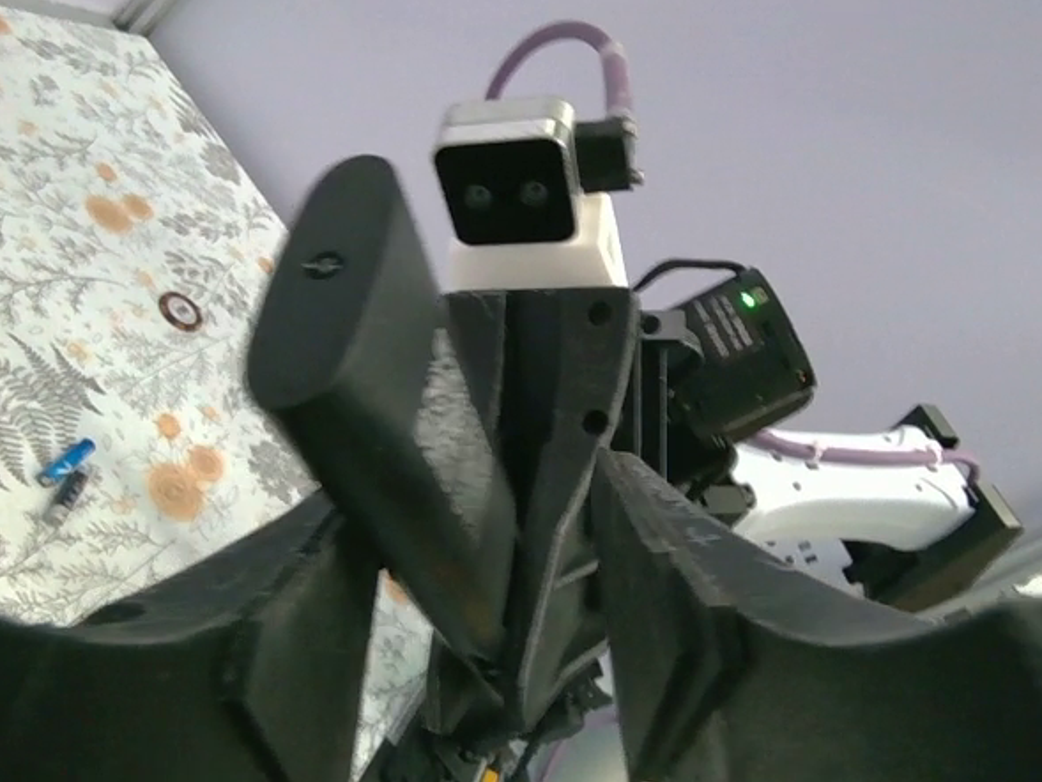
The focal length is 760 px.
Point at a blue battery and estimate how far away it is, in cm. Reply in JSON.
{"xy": [76, 453], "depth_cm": 48.2}
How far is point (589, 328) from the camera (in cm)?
21.9
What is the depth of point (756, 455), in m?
0.396
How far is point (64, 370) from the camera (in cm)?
51.9
